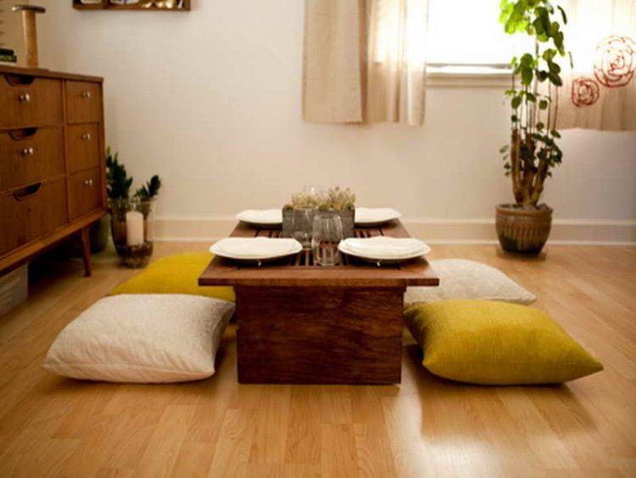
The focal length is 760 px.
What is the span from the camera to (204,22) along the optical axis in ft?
13.2

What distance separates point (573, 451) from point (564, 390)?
38cm

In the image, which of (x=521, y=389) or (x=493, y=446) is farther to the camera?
(x=521, y=389)

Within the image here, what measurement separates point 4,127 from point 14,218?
32 centimetres

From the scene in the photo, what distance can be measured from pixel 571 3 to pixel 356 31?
111 centimetres

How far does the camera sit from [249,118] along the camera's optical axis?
4.12m

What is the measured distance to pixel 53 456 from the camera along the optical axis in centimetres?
176

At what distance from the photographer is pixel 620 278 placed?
3.49 metres

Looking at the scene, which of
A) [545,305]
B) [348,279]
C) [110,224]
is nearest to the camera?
[348,279]

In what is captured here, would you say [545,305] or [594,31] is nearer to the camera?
[545,305]

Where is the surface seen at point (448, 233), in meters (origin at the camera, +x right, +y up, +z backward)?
(0.72, 0.03, -4.23)

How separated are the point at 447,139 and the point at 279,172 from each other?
36.7 inches

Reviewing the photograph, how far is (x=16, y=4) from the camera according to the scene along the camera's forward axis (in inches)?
143

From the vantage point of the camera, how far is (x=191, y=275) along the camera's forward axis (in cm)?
282

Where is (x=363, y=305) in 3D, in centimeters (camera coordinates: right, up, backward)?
(13, -19, -214)

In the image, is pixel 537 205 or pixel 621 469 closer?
pixel 621 469

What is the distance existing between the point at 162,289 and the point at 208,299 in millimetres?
304

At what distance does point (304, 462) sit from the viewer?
1.74 m

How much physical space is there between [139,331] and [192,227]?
206 centimetres

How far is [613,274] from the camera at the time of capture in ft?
11.7

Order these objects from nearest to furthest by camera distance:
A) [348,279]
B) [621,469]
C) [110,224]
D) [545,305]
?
[621,469] < [348,279] < [545,305] < [110,224]

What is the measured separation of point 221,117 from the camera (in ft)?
13.5

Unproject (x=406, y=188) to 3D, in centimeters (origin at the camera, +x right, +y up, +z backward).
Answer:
(49, 28, -420)
